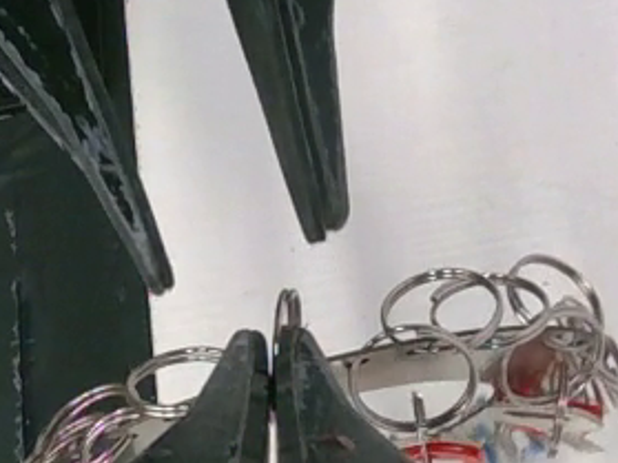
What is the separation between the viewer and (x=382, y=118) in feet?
1.45

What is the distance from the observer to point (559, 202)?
1.362 ft

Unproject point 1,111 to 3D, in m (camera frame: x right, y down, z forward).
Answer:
(-0.153, -0.060, 0.472)

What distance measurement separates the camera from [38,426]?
16.23 inches

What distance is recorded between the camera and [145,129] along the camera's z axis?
0.46 meters

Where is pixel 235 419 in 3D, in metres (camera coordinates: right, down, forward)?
(-0.008, 0.021, 0.105)

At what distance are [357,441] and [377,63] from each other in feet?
1.22

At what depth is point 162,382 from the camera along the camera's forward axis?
411mm

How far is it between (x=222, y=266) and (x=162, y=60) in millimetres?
115

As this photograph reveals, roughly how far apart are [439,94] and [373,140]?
3.8 cm

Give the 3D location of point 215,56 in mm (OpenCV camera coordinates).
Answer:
(-46, -86, 468)

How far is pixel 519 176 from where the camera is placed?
422 millimetres

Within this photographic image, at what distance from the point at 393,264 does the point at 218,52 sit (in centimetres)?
14.1

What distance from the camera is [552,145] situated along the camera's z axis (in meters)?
0.42

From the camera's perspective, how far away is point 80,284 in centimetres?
43.4

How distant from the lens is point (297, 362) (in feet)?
0.42
